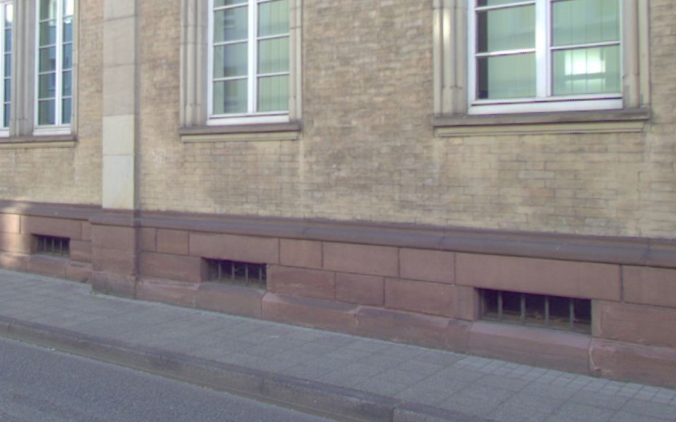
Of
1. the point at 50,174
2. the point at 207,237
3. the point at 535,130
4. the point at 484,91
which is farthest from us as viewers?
the point at 50,174

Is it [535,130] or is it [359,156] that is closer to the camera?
[535,130]

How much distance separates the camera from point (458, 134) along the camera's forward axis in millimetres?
6596

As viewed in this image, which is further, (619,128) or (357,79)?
(357,79)

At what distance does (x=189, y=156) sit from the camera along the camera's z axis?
8176 mm

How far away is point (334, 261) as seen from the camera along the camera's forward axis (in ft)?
23.7

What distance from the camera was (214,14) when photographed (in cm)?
826

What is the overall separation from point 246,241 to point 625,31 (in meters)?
3.62

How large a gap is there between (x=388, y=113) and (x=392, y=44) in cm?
57

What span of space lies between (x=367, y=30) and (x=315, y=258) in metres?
2.00

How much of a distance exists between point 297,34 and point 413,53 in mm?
1184

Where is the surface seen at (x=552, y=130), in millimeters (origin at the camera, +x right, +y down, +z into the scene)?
(1526, -587, 6239)

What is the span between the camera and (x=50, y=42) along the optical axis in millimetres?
10620

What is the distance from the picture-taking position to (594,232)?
612cm

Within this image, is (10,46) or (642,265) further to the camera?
(10,46)

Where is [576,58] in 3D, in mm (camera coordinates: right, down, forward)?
(1877, -1208, 6865)

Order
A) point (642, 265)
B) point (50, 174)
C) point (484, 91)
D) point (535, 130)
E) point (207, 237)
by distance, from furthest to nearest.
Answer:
point (50, 174) → point (207, 237) → point (484, 91) → point (535, 130) → point (642, 265)

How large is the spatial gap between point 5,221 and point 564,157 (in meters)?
7.42

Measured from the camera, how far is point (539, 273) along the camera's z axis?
6267mm

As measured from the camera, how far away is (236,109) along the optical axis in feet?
28.6

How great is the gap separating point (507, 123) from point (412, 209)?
1041mm

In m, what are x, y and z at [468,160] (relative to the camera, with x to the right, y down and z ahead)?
(0.99, -0.39, 6.58)

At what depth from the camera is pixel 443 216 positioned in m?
6.73
